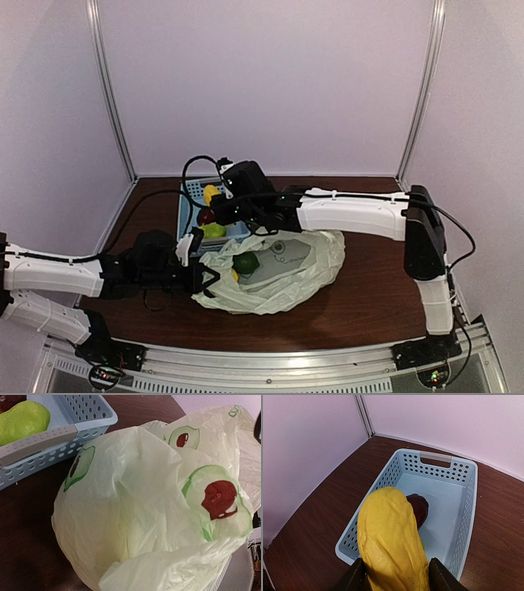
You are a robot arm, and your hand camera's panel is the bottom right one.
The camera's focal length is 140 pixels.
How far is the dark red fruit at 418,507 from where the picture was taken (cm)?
26 cm
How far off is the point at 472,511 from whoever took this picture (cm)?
22 cm
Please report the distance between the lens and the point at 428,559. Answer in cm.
26 cm
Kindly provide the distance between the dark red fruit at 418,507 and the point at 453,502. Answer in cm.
12 cm
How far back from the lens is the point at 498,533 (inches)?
10 in
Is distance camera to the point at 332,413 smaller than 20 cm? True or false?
False
